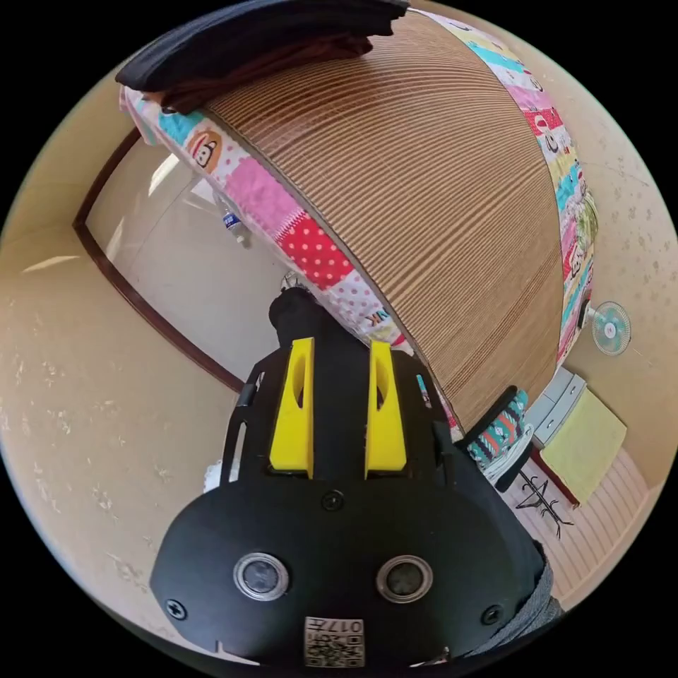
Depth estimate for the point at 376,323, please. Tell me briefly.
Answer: Depth: 17.3 in.
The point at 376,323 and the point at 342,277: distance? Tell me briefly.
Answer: Straight line: 5.2 in.
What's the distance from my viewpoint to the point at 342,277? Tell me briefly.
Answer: Somewhere near 14.4 in.
